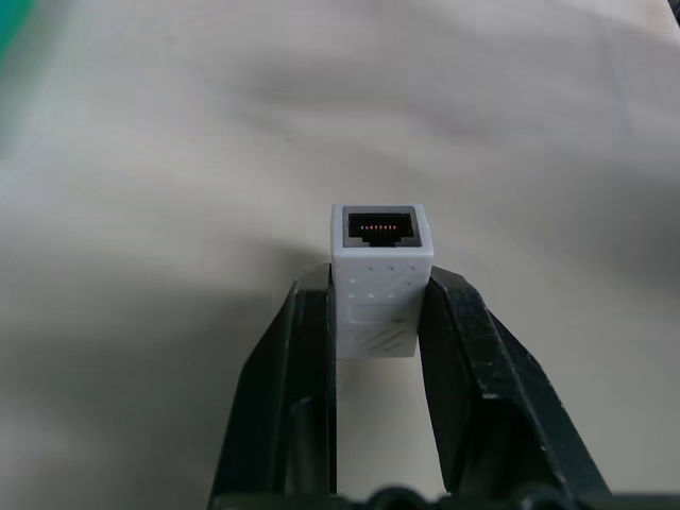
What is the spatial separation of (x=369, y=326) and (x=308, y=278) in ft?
0.064

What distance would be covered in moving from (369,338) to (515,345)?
0.116 feet

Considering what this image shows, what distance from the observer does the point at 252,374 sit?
6.5cm

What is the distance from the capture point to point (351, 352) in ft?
0.318

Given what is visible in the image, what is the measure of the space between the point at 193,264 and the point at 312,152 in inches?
2.33

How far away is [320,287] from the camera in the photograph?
0.080m

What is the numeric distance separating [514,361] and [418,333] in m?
0.030

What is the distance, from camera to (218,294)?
10.8cm

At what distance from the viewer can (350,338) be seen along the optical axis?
95 millimetres

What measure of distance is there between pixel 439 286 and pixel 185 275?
68 millimetres

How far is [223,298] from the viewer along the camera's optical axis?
0.108 metres

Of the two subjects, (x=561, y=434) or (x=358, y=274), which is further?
(x=358, y=274)

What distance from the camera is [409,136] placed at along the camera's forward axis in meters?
0.159

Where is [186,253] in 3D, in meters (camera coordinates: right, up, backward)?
(-0.043, 0.001, -0.117)

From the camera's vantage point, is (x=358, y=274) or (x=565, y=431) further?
(x=358, y=274)

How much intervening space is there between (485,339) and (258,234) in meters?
0.075

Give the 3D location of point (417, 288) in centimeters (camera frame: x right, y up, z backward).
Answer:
(1.6, -0.6, -8.6)

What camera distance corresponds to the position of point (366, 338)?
0.095m

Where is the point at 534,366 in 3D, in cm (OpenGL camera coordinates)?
(3.0, -1.7, -6.4)

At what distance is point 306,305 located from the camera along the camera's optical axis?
0.242ft
